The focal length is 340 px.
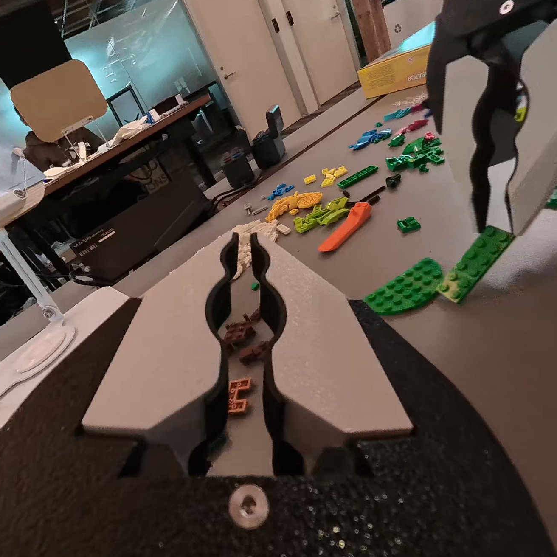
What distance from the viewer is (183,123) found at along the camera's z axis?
170.0 centimetres

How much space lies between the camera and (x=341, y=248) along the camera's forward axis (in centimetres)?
31.6

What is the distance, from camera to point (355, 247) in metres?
0.309

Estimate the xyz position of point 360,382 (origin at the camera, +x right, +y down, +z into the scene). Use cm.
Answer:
(1.7, 2.2, 7.5)

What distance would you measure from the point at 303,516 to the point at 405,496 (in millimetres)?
16

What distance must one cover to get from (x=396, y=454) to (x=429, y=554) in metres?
0.016

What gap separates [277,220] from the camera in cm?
41.9

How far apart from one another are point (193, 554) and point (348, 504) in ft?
0.074

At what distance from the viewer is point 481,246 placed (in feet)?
0.699

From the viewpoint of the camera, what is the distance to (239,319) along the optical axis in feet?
0.961

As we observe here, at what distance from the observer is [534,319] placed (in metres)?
0.190

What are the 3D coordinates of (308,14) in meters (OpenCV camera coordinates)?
(0.359, -3.411, 4.366)

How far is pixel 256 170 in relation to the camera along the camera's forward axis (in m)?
0.670

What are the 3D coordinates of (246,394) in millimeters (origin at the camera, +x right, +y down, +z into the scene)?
(-22, 75, 223)

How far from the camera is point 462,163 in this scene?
8.36 inches

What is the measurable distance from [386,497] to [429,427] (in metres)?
0.020
